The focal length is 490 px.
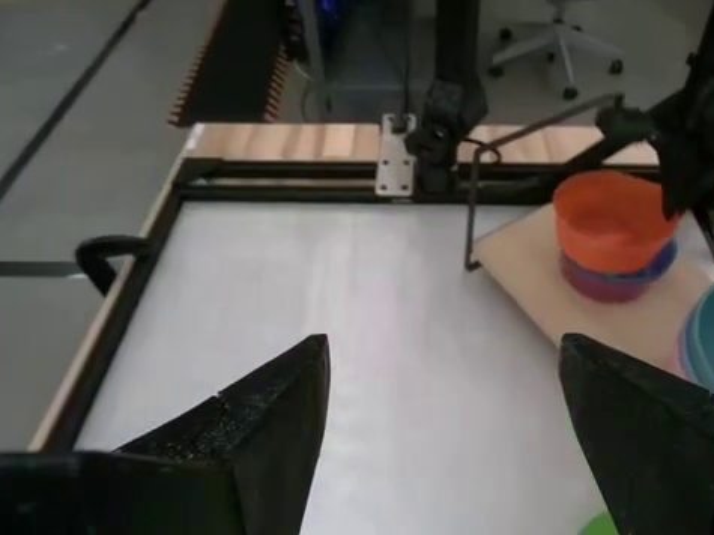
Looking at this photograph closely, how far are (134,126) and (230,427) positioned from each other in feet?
9.133

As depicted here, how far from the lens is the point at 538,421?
48.6 centimetres

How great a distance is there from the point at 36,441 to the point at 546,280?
0.560m

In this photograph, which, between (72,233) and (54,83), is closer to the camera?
(72,233)

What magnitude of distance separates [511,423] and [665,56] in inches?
115.00

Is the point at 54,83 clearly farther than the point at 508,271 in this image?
Yes

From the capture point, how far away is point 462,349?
1.802ft

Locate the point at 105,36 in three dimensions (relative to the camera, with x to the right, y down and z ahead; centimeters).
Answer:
(-157.4, -145.6, 322.3)

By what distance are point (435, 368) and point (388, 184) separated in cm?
29.3

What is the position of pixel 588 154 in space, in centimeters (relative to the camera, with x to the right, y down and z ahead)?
(29.7, -14.5, 59.9)

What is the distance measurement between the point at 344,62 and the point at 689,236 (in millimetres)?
2147

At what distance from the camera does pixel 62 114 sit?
8.649 feet

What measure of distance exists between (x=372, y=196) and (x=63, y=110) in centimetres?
257.3

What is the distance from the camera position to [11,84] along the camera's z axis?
2877 mm

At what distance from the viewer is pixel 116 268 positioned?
686 millimetres

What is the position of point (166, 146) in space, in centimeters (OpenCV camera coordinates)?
(-90.0, -57.4, 240.6)

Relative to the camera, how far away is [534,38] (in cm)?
259.5

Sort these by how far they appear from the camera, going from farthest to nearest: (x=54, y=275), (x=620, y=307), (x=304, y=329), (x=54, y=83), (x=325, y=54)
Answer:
(x=54, y=83) → (x=325, y=54) → (x=54, y=275) → (x=304, y=329) → (x=620, y=307)

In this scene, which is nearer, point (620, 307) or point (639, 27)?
point (620, 307)

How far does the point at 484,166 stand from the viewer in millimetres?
719

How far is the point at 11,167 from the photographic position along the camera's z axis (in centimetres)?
237.7

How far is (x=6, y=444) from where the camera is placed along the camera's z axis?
1497 millimetres

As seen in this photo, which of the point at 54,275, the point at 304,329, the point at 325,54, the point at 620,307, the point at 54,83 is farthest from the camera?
the point at 54,83
